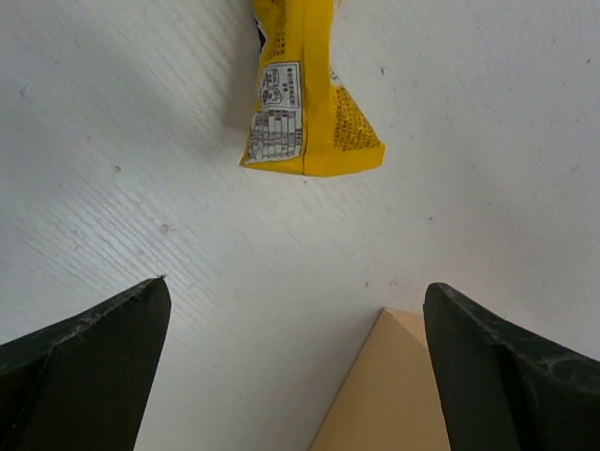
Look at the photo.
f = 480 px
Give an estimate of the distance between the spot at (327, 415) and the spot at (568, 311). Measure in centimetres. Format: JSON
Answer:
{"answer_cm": 21.7}
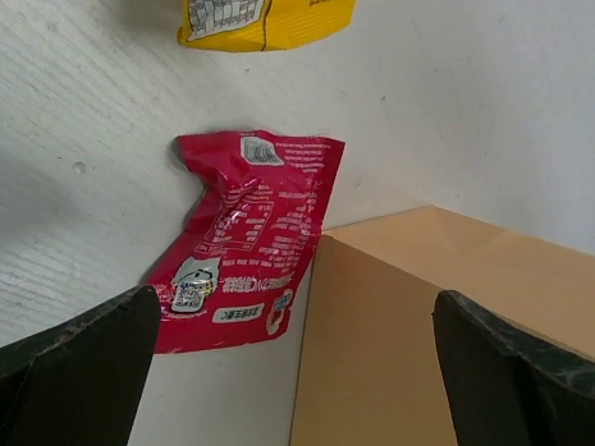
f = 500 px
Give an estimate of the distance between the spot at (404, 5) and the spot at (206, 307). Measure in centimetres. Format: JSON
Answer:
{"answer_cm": 17.3}
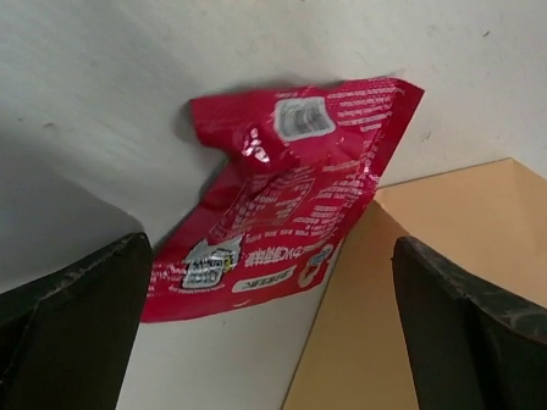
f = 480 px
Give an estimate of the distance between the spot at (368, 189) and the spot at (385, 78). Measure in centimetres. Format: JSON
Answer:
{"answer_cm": 4.3}
